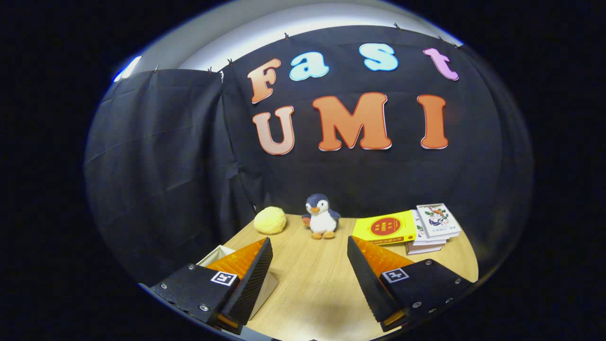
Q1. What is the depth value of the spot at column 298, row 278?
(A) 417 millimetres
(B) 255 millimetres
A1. A

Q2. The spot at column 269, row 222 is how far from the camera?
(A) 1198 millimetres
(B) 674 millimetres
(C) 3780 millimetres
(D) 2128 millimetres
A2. B

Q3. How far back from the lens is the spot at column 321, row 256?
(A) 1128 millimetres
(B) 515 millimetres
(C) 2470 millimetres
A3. B

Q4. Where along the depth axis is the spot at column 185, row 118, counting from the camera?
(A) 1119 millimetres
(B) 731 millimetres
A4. B

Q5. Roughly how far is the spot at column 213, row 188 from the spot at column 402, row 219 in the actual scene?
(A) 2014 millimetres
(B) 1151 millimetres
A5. B

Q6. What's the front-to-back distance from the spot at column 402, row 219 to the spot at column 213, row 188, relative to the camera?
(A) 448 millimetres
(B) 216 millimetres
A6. A

